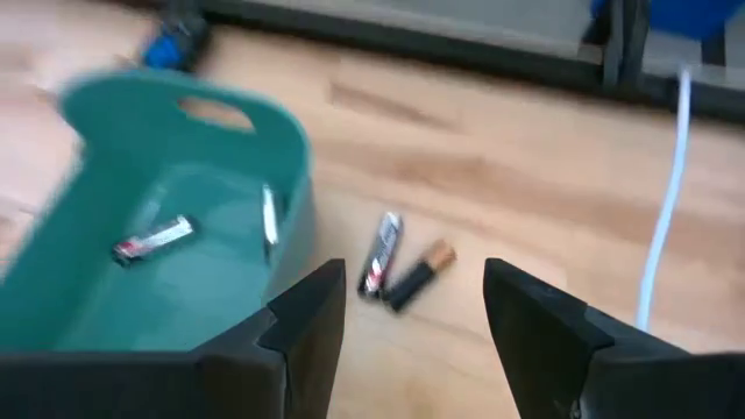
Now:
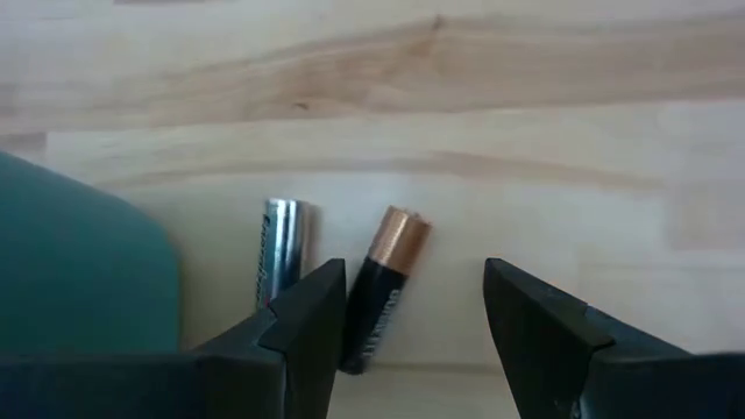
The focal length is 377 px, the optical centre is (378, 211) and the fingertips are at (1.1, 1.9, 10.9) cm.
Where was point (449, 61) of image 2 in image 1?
[482, 179]
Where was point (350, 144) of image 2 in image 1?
[427, 203]
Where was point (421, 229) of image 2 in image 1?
[452, 251]
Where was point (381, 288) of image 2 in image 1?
[422, 276]
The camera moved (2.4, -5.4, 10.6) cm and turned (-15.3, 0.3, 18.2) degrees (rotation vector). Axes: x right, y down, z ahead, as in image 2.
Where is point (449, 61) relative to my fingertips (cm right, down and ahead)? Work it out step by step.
In image 1: (482, 179)
Lens distortion: small
With the camera's turn undone = (482, 179) rotated by (15.3, -0.3, -18.2) degrees = (454, 41)
Shift in y = 41 - 61 = -20 px
Pixels from centre = 41 - 211 = -170 px
Depth = (focal length * move down - pixels from centre * move ahead) / shift = (377 * (-5.4) - (-170) * 10.6) / (-20) = (-2035.8 - (-1802)) / (-20) = -233.8 / (-20) = 11.7 cm
Right of the camera = (x - centre x) * depth / focal length = (449 - 378) * 11.7 / 377 = 2.2 cm
Down from the camera = (y - centre y) * depth / focal length = (61 - 211) * 11.7 / 377 = -4.7 cm
Offset = (right, down, depth) - fingertips = (2.2, -4.7, 11.7) - (1.1, 1.9, 10.9) = (1.1, -6.6, 0.8) cm
Is that point where the fingertips would close? no
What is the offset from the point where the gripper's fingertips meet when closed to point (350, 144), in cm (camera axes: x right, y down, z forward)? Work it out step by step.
In image 1: (427, 203)
Lens distortion: small
With the camera's turn undone = (427, 203) rotated by (15.3, -0.3, -18.2) degrees = (406, 85)
Shift in y = 85 - 144 = -59 px
Pixels from centre = 85 - 211 = -126 px
Depth = (focal length * move down - pixels from centre * move ahead) / shift = (377 * (-5.4) - (-126) * 10.6) / (-59) = (-2035.8 - (-1335.6)) / (-59) = -700.2 / (-59) = 11.9 cm
Right of the camera = (x - centre x) * depth / focal length = (350 - 378) * 11.9 / 377 = -0.9 cm
Down from the camera = (y - centre y) * depth / focal length = (144 - 211) * 11.9 / 377 = -2.1 cm
Offset = (right, down, depth) - fingertips = (-0.9, -2.1, 11.9) - (1.1, 1.9, 10.9) = (-2.0, -4.0, 1.0) cm
Is that point where the fingertips would close? no
